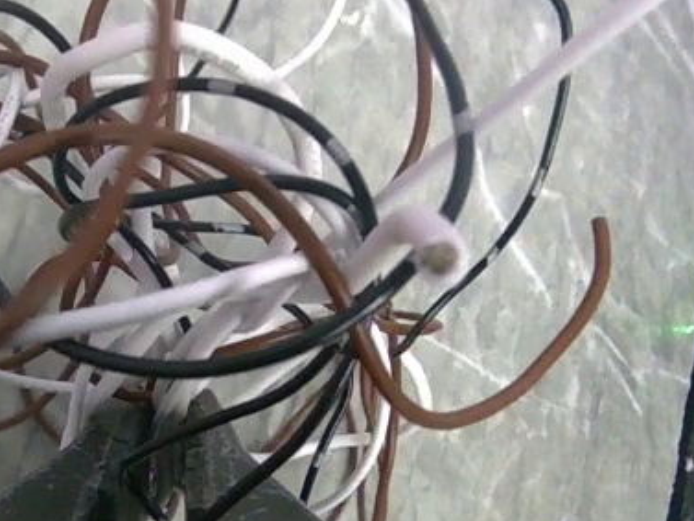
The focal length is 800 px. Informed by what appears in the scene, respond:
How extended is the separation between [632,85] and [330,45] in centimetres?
14.4

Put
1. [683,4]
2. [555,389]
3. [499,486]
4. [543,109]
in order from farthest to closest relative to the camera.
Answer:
[683,4] → [543,109] → [555,389] → [499,486]

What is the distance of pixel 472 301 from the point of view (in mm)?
241

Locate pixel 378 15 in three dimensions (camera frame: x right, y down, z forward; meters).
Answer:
(0.008, -0.070, 0.239)

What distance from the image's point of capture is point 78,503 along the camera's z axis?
0.084 metres

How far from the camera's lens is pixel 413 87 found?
0.242 meters

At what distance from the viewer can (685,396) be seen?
30.5 cm

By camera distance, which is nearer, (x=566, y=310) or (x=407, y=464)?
(x=407, y=464)

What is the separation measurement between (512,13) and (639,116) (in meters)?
0.071

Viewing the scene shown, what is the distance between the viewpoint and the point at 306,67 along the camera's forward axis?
0.711 ft

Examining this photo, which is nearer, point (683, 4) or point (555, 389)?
point (555, 389)

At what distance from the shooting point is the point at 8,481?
0.145m

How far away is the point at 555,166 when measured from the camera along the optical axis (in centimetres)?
27.9

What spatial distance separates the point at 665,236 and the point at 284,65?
0.173 m

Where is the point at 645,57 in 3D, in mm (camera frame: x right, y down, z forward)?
(109, -75, 328)

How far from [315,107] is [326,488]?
0.099 meters

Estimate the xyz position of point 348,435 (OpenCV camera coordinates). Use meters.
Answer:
(0.000, 0.043, 0.197)

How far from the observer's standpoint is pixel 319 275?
0.112 m

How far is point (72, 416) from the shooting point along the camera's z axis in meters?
0.137

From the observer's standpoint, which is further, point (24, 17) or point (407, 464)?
point (407, 464)

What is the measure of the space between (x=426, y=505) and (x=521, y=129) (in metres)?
0.126

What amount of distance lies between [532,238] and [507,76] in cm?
5.3

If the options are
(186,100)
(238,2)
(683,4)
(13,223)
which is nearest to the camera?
(13,223)
